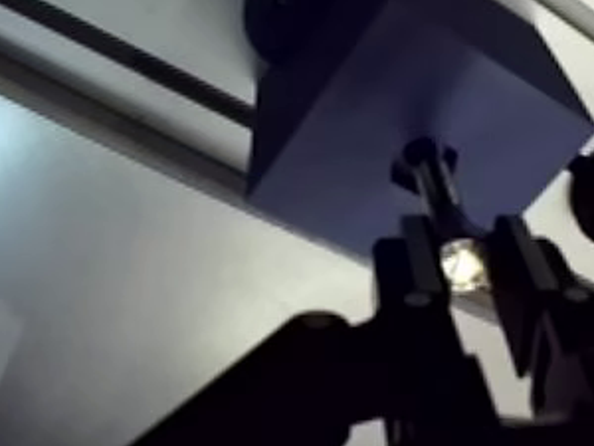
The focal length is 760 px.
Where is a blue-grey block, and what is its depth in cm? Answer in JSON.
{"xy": [404, 60], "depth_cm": 19.6}
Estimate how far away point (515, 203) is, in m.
0.224
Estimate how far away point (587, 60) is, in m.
0.274
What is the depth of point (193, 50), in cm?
26.7
